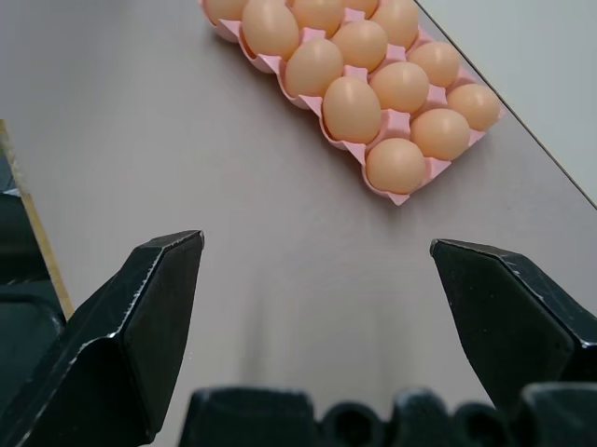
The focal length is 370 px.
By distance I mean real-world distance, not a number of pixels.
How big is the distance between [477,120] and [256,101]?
165 millimetres

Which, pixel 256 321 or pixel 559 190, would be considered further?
pixel 559 190

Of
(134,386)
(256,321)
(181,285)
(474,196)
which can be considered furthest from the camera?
(474,196)

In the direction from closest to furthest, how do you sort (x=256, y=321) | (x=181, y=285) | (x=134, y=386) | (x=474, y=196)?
(x=134, y=386) < (x=181, y=285) < (x=256, y=321) < (x=474, y=196)

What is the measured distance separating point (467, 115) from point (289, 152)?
134 mm

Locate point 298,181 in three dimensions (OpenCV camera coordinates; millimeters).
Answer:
(3, -30, 260)

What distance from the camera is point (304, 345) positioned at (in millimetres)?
215

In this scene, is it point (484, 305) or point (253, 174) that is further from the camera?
point (253, 174)

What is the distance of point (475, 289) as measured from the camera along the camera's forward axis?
0.08m

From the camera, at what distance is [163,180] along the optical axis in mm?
244

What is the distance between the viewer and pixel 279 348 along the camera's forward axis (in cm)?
21.2

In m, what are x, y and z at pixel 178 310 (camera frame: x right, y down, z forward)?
(-0.025, 0.019, 0.080)

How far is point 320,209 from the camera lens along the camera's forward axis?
0.25 m

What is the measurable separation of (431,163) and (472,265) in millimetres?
184

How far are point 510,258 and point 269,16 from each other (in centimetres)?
25.1

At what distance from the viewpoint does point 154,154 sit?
250 mm

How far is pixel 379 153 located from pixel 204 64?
0.513 feet

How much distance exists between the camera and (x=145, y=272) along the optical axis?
0.07 m

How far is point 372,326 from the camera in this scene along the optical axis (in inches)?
8.81

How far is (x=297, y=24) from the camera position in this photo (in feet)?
0.90

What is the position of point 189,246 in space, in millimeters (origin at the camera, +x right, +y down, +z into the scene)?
(-25, 6, 89)

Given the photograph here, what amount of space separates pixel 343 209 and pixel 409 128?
74 mm
